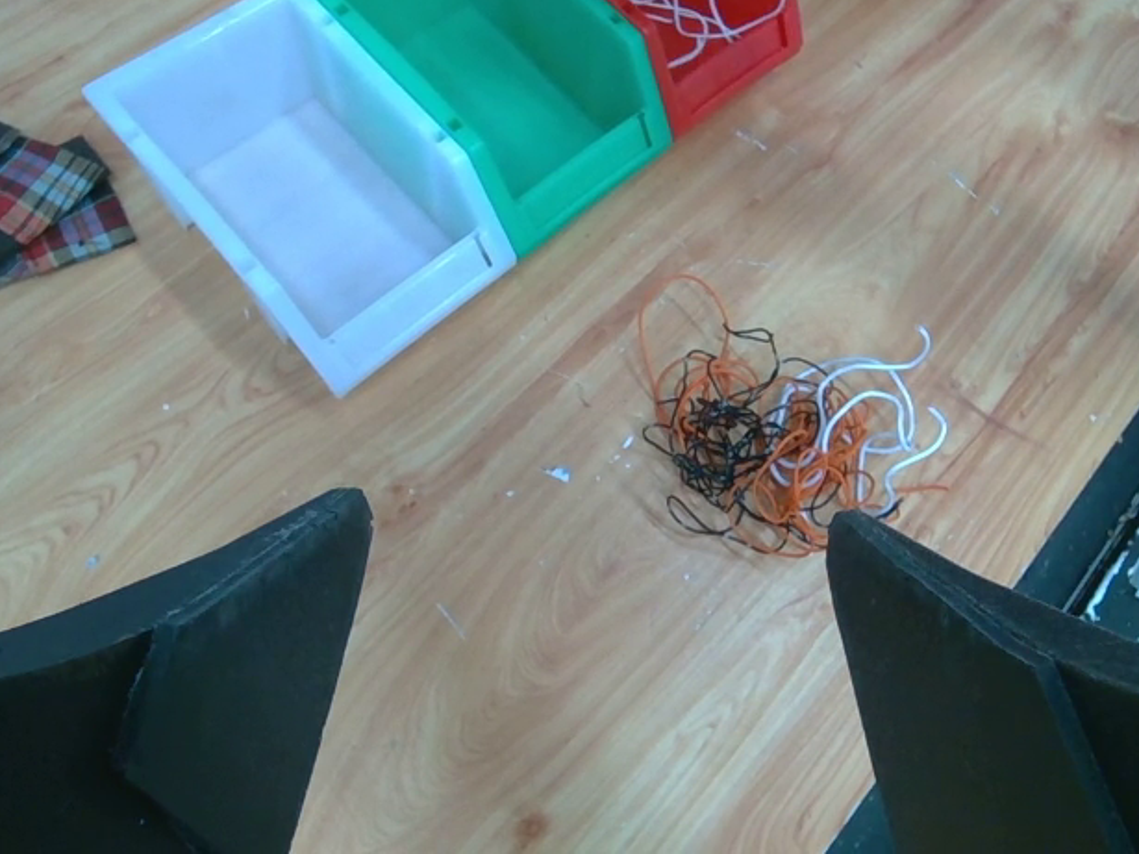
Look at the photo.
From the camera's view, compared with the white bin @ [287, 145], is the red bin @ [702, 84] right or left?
right
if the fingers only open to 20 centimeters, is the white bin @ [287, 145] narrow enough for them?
yes
